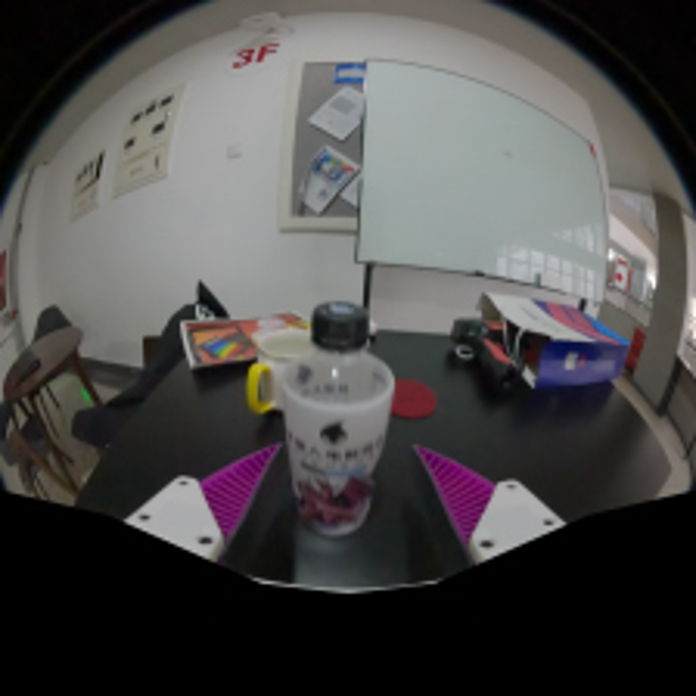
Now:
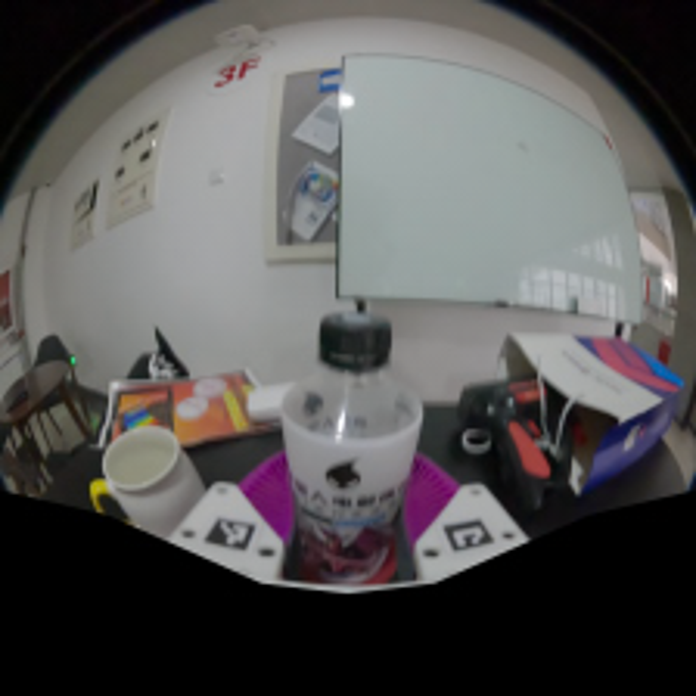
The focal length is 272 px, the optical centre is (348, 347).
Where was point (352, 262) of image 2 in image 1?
[368, 235]
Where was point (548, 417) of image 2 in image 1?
[509, 341]
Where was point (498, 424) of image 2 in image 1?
[478, 341]
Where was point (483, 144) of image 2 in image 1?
[475, 150]
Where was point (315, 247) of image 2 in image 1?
[324, 219]
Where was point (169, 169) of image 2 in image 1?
[184, 142]
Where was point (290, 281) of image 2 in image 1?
[300, 247]
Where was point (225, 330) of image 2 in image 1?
[236, 290]
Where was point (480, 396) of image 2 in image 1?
[465, 324]
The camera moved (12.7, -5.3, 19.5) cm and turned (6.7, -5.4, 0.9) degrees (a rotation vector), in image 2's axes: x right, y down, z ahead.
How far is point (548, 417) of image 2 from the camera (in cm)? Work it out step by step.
Same point in image 1: (509, 341)
Lens distortion: too large to triangulate
Depth: about 28.2 cm
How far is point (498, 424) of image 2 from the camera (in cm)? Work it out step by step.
Same point in image 1: (478, 341)
Lens distortion: too large to triangulate
Depth: about 27.6 cm
